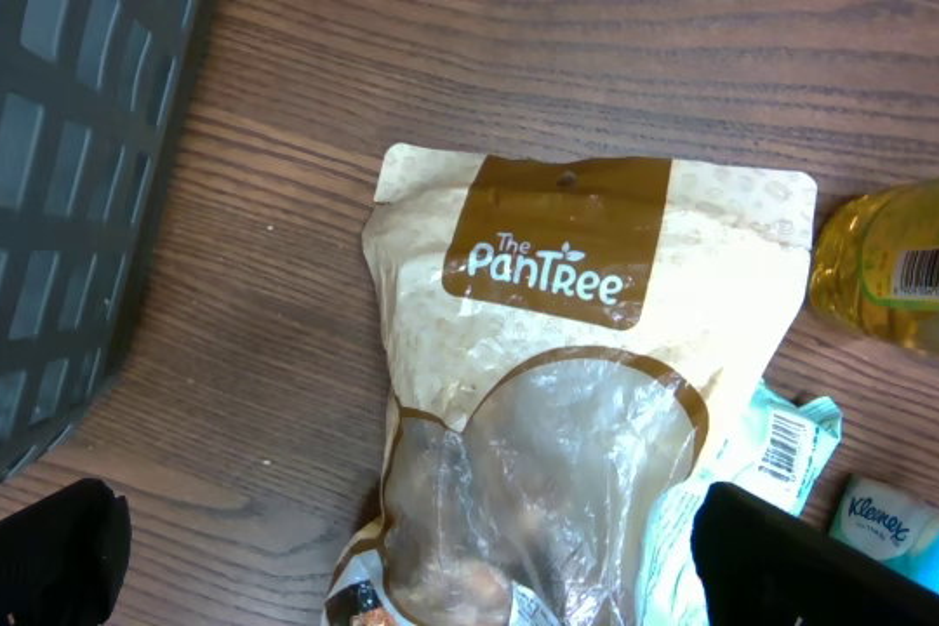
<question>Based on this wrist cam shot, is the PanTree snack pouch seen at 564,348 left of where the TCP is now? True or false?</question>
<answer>false</answer>
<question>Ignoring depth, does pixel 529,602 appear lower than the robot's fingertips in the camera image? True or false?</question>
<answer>true</answer>
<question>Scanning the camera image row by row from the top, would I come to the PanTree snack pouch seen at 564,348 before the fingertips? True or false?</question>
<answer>true</answer>
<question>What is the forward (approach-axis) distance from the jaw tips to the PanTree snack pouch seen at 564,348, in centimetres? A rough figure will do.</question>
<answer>roughly 10 centimetres</answer>
